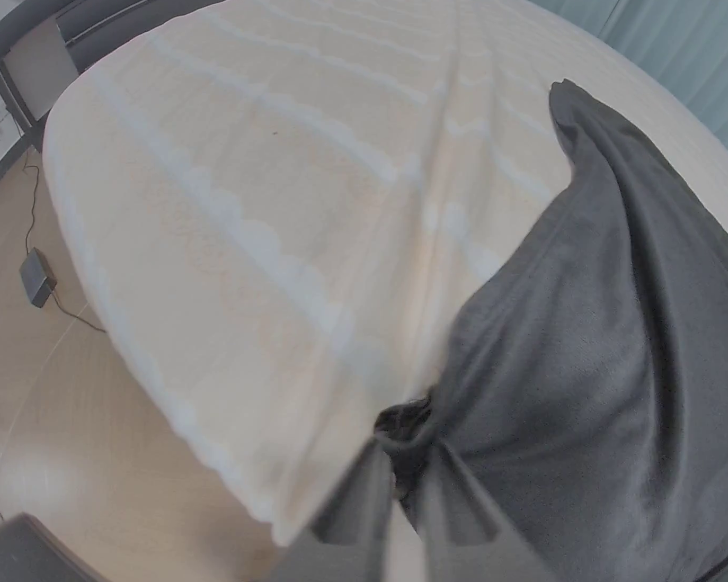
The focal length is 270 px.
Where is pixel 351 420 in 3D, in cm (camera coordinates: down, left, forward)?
(4.7, 0.6, 9.4)

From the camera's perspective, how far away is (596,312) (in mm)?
102

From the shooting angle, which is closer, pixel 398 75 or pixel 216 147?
pixel 216 147

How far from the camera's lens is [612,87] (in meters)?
0.271

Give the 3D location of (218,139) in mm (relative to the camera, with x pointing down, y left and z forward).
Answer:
(-92, 91, 148)

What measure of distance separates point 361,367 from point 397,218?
70 millimetres

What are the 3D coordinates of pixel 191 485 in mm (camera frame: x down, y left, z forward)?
(79, 75, 91)

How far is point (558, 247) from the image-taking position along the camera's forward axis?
0.364 ft

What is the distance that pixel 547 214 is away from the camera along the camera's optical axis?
0.425 feet

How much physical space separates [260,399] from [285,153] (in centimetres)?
12.4

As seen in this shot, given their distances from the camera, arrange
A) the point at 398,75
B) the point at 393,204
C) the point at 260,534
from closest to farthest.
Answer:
1. the point at 260,534
2. the point at 393,204
3. the point at 398,75

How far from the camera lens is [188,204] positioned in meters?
0.129

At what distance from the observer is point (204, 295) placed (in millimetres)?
112

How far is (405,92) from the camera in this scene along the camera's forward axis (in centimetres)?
17.4

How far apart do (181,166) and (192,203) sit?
3.4cm

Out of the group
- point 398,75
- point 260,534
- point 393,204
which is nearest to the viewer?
point 260,534

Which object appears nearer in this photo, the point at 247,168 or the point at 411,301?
the point at 411,301

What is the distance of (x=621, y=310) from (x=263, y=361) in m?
0.168

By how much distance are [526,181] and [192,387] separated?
0.664ft

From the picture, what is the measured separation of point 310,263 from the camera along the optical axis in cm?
11.7

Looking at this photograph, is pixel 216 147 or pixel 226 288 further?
pixel 216 147

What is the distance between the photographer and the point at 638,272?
0.113 metres

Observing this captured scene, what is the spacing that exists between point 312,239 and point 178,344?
7.4 centimetres
